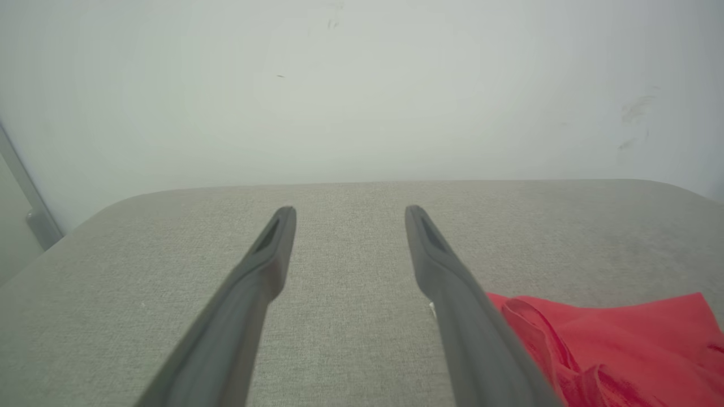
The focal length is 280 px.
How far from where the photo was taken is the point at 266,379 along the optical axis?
19.7 centimetres

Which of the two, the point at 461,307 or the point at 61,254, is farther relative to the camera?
the point at 61,254

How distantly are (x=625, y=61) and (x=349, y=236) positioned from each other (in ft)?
2.393

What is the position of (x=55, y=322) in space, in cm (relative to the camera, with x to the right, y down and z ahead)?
(-27.5, 11.9, 23.4)

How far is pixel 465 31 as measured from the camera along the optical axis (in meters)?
0.538

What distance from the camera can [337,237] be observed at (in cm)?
33.9

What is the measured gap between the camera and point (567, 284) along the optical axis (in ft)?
0.897

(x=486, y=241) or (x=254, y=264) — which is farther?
(x=486, y=241)

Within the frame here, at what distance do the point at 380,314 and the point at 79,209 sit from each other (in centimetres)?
82.8

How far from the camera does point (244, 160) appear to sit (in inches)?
24.76

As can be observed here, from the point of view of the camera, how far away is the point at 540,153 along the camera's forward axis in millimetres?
674

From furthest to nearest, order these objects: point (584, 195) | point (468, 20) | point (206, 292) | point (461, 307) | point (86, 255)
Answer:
point (468, 20) → point (584, 195) → point (86, 255) → point (206, 292) → point (461, 307)

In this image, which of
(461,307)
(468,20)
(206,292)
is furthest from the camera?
(468,20)

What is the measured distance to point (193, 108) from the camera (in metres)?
0.569

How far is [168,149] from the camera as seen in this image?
0.606 metres

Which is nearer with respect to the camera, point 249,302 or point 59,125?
point 249,302

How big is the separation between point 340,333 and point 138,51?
0.626 metres

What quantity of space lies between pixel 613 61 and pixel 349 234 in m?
0.703

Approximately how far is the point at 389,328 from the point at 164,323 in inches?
7.60

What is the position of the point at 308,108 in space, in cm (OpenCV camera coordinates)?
(-10.8, -17.6, 58.4)

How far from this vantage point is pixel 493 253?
312 mm

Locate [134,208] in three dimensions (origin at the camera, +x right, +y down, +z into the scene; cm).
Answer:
(-34.8, 2.6, 42.1)

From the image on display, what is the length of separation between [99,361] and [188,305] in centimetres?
7.1
